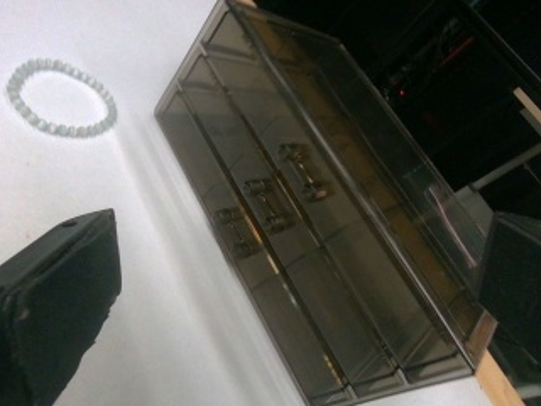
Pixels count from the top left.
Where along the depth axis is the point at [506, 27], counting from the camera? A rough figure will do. Maybe 1.60 m.
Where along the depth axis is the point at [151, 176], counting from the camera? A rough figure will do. Maybe 0.24 m.
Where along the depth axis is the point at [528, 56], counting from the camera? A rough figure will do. Maybe 1.43 m.
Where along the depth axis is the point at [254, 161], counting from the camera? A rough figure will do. Maybe 0.22 m.
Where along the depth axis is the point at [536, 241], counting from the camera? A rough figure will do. Maybe 0.07 m.
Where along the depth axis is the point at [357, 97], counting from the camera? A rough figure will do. Maybe 0.30 m.
